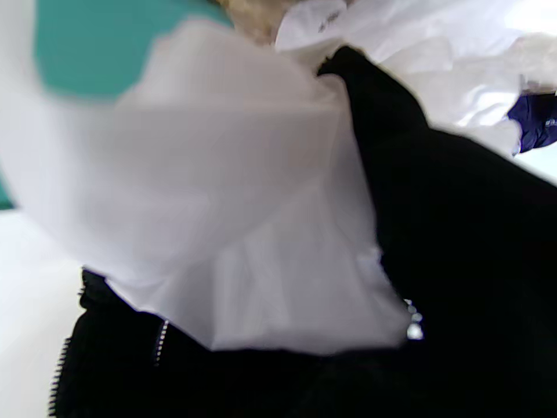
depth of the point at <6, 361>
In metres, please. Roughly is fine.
0.44 metres

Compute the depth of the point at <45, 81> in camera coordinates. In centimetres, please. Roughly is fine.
16 centimetres

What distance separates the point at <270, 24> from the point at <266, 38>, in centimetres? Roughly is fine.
3 centimetres

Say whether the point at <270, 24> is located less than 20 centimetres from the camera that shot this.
no

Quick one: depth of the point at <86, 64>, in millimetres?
180 millimetres

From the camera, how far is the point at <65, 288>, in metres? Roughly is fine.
0.49 metres

